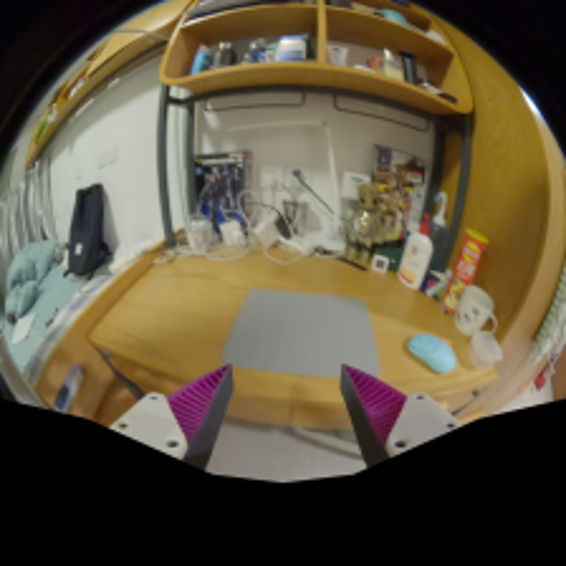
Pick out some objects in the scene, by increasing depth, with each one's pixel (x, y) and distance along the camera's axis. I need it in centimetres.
- blue computer mouse: [428, 349]; 32.0 cm
- gray mat: [309, 334]; 39.3 cm
- white lotion bottle: [418, 251]; 47.6 cm
- clear plastic cup: [198, 228]; 62.6 cm
- gold robot figurine: [360, 238]; 62.9 cm
- white power adapter: [266, 231]; 65.6 cm
- white power adapter: [231, 233]; 68.4 cm

